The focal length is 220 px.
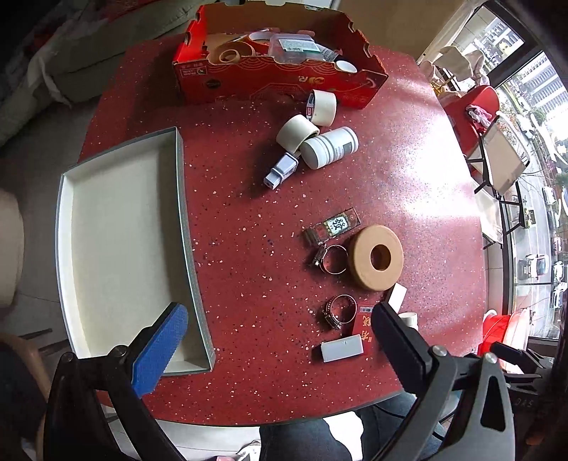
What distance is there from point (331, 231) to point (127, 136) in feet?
0.892

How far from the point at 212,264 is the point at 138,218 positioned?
0.094m

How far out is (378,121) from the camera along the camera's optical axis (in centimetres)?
24.1

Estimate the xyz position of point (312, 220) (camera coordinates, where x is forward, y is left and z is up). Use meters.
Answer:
(0.215, -0.034, 0.021)

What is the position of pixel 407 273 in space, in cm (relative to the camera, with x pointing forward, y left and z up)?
(22.2, -15.1, -3.7)

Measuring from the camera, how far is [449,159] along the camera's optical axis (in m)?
0.251

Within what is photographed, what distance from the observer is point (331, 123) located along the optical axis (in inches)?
8.51

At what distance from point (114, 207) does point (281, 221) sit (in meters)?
0.186

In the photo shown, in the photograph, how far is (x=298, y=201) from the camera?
216 mm

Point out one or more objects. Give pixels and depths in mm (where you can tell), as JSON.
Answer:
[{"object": "shallow grey tray", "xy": [64, 227]}, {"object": "white bottle", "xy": [329, 147], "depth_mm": 194}, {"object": "open red cardboard box", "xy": [277, 82], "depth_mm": 193}, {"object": "small white plug", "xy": [280, 170], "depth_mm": 198}]

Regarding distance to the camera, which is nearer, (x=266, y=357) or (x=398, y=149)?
(x=266, y=357)

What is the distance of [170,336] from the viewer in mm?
84

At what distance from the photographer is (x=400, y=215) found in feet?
0.748

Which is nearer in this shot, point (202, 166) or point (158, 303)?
point (158, 303)

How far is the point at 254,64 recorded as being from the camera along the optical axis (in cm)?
16.3

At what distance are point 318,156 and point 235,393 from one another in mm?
255

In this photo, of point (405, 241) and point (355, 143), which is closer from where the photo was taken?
point (355, 143)

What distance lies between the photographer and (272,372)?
195 mm
